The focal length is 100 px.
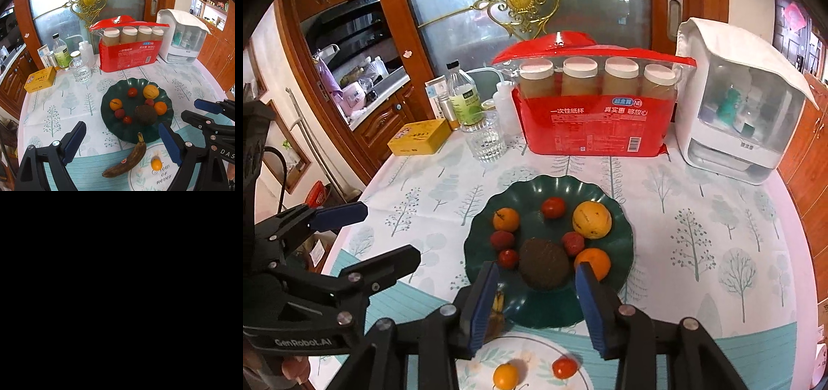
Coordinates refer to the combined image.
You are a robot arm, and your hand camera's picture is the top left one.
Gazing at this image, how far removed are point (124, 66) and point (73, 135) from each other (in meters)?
0.394

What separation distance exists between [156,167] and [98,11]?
26.17 inches

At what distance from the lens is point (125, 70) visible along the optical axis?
0.454m

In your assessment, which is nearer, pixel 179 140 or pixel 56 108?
pixel 179 140

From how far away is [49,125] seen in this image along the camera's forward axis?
0.299 metres

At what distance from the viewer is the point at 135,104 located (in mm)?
342

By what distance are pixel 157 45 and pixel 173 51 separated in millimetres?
106

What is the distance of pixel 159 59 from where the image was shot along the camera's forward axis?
507mm

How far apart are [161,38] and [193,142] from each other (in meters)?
0.431

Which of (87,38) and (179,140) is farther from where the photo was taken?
(87,38)

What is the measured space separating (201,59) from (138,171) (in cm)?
220.0

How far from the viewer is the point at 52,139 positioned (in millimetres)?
272

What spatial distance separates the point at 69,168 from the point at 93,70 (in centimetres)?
41.1

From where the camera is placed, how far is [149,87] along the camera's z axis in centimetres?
32.6

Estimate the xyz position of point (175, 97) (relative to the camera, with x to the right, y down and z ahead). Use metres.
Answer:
(0.238, 0.006, 0.364)

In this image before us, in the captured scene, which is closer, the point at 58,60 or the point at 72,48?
the point at 58,60

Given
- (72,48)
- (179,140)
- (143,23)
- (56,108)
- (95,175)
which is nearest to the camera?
(179,140)

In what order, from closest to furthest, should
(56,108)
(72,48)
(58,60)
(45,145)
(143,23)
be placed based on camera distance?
(45,145) < (143,23) < (56,108) < (58,60) < (72,48)

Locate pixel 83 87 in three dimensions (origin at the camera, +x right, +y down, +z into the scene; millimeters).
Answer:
(-138, -30, 398)

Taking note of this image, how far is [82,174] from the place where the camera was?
215 mm

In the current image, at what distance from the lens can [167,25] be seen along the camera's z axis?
0.322 m

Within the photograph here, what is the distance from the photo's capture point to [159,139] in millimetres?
275

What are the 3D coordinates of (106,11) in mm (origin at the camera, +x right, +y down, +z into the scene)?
(-60, -426, 380)
